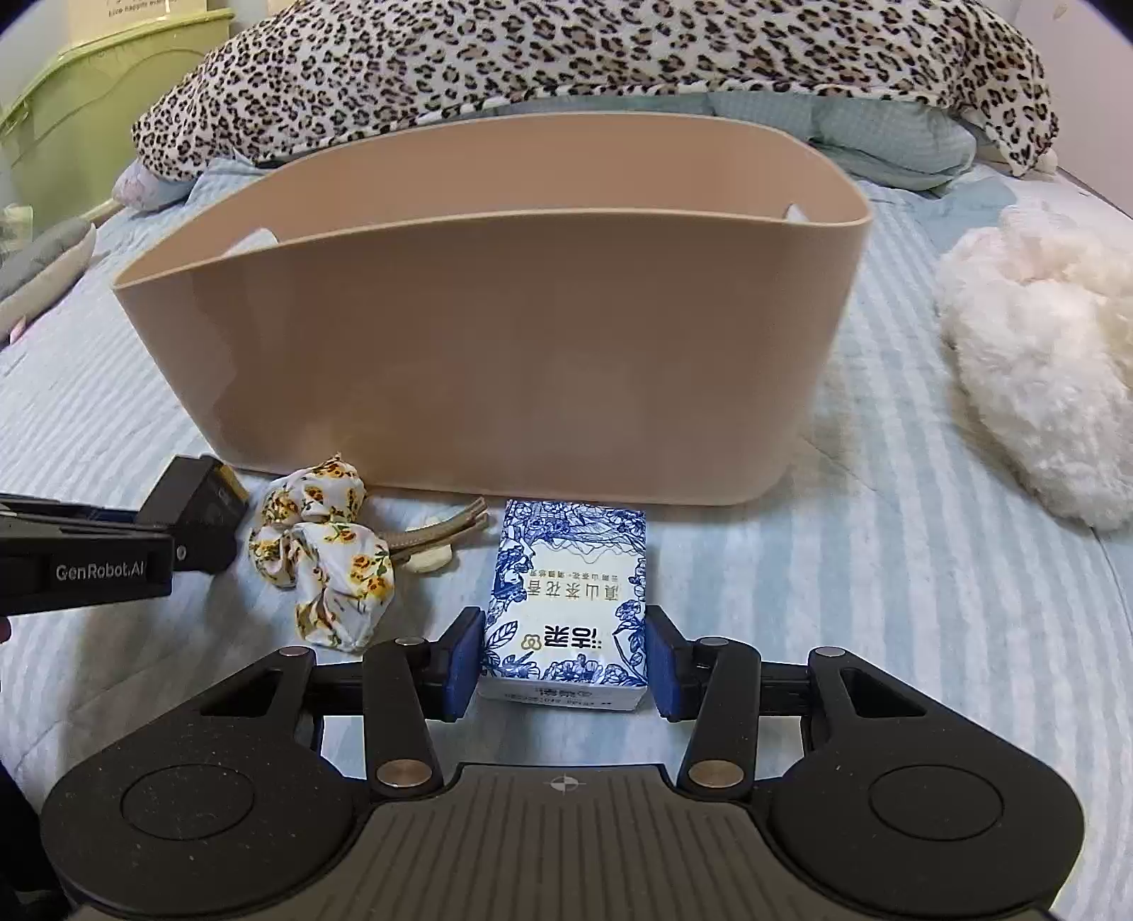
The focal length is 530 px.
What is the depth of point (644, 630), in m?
0.130
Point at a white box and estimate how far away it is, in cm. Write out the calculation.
Position in the image: (564, 641)
Endpoints: (492, 596), (644, 612)
Size in the image = √((644 - 492)² + (612 - 596)²) = 153 px
Real size ≈ 3.9 cm
Distance = focal length · real size / size in the image = 530 · 3.9 / 153 = 13.5 cm
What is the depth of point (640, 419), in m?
0.158
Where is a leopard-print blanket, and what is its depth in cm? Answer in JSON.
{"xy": [320, 75], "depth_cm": 55.2}
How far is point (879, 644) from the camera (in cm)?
15.8
